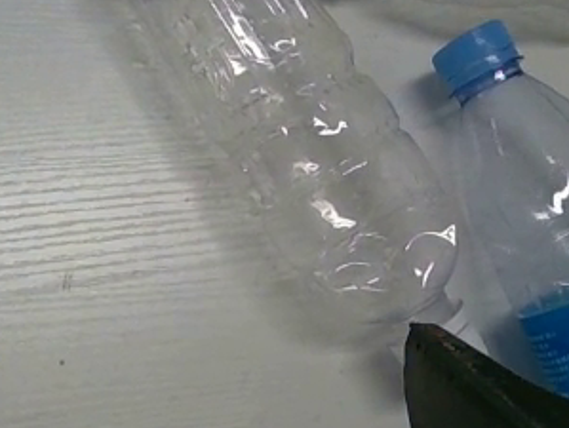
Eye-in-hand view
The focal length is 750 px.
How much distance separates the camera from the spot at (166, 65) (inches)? 12 in
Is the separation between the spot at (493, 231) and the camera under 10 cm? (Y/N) N
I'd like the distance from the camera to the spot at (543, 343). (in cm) 30 cm
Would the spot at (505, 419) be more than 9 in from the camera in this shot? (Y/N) N
